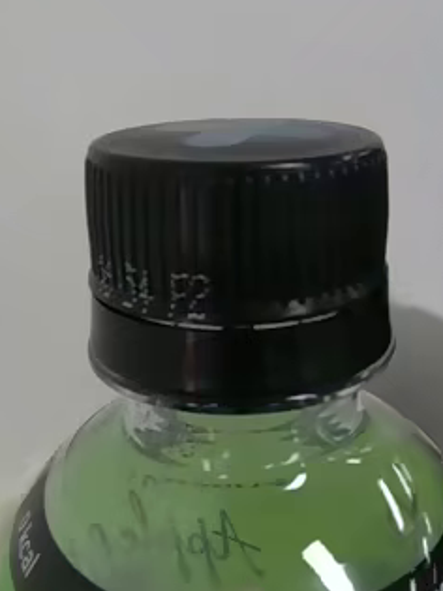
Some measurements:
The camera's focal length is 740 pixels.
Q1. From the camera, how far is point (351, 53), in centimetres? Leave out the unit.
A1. 53

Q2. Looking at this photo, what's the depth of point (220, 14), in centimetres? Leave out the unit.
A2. 43

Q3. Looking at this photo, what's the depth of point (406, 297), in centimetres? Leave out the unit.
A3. 75

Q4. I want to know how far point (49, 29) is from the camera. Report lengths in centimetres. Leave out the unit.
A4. 35

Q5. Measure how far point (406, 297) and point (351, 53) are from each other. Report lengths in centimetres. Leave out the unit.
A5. 30

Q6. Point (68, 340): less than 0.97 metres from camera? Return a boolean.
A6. true

